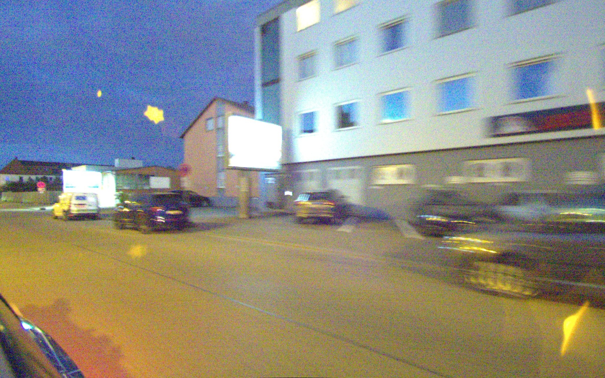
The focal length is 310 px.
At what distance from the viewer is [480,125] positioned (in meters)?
12.7

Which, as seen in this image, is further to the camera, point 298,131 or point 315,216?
point 298,131

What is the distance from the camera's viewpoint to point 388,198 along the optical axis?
50.6ft

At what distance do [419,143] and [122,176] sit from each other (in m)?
44.1

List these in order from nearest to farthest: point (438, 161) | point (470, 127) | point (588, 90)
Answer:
point (588, 90)
point (470, 127)
point (438, 161)

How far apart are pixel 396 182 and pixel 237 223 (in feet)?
25.7

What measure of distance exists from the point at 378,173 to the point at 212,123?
21.7 metres

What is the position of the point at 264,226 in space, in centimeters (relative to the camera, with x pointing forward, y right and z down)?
(1343, -140, 159)

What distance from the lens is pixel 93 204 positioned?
20.0 meters

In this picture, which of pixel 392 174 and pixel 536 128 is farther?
pixel 392 174

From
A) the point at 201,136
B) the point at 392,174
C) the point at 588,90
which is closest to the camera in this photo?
the point at 588,90

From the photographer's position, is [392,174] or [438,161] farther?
[392,174]

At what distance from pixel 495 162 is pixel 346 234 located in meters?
7.07

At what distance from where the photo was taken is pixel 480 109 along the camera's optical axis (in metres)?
12.6

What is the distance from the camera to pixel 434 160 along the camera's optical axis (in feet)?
46.1

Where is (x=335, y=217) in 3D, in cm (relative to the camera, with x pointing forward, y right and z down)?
(1309, 157, 121)

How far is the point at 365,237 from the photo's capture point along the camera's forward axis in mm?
9873

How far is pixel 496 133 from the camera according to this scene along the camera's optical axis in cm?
1222

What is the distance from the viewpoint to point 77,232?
12.4m

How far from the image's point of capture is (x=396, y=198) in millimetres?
15170

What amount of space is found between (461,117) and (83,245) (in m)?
14.3

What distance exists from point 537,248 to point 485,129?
31.4ft

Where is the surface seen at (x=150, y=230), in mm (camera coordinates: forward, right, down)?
(12539, -5865, 1658)
